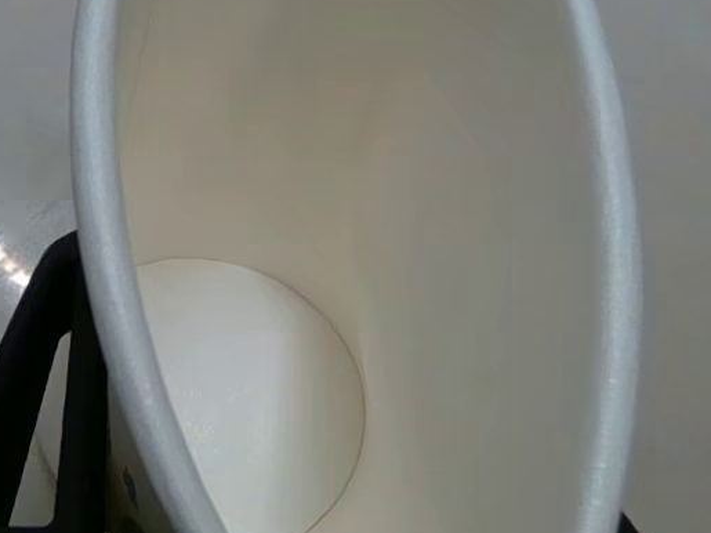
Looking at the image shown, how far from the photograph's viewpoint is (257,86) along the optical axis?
14.1cm

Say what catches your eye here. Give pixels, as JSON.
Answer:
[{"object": "cup", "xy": [380, 149]}]

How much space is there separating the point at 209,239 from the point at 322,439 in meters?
0.04

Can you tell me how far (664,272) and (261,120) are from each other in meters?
0.11

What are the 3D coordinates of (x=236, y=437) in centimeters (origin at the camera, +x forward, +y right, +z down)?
(17.4, -2.3, 3.3)

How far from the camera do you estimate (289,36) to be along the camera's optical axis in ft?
0.44

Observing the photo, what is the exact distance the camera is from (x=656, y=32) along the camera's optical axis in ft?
0.82

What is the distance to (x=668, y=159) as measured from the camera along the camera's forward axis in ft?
0.76

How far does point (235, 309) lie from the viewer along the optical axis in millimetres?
183

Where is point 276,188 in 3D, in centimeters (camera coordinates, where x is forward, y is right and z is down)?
(16.1, -1.4, -1.4)

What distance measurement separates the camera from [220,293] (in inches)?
7.22

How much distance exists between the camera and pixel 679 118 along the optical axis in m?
0.24

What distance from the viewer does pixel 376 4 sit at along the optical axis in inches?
5.11
